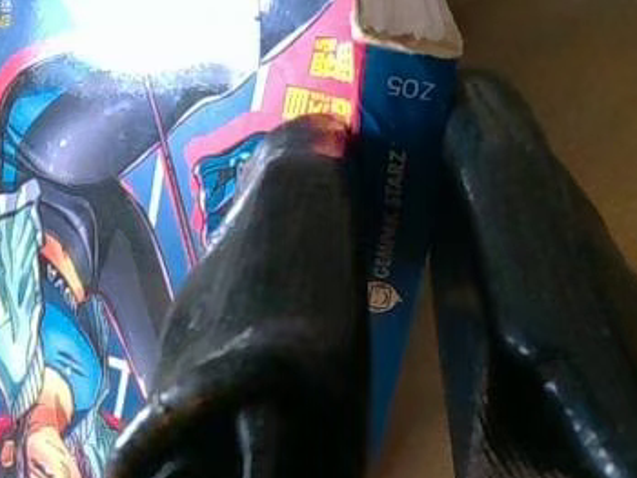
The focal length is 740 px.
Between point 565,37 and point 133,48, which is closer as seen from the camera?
point 565,37

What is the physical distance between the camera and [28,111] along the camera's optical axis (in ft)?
0.583

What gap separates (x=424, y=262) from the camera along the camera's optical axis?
91 mm

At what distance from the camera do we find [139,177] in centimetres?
15.1

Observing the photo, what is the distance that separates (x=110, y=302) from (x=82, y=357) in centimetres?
2.3

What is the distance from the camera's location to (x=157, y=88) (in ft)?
0.464

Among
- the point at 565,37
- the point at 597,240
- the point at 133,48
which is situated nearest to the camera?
the point at 597,240

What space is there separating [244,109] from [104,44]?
0.158 feet

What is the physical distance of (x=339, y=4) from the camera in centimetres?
10.6

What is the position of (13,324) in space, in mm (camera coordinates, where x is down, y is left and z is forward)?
(23, 83, 205)

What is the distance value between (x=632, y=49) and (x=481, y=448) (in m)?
0.068

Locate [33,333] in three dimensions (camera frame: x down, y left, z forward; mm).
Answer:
(25, 75, 198)

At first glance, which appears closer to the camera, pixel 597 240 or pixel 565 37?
pixel 597 240

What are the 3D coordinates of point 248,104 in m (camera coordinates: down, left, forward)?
(-0.022, 0.011, 0.120)

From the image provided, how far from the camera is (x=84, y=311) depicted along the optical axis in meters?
0.178

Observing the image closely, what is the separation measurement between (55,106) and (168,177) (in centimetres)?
4.5

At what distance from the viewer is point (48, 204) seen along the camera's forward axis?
0.179m

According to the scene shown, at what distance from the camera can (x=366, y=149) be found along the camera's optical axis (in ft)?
0.286

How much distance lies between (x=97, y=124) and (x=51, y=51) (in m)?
0.022

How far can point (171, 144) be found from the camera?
14.0cm

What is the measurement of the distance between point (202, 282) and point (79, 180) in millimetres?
111

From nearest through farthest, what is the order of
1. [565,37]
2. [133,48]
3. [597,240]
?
1. [597,240]
2. [565,37]
3. [133,48]
